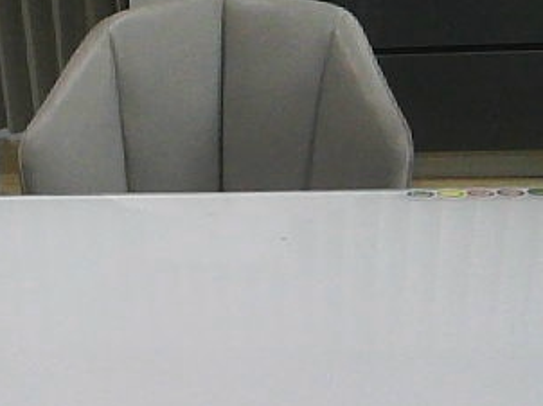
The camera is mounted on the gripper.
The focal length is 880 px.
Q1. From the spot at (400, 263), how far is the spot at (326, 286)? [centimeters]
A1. 7.6 cm.

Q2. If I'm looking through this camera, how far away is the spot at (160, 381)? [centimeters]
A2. 53.0 cm.

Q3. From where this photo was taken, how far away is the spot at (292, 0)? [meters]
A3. 1.189 m.

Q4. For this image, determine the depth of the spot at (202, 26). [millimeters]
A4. 1183 mm.

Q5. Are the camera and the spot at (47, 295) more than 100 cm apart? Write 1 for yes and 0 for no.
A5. 0

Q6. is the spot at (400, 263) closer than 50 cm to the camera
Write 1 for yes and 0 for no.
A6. 0

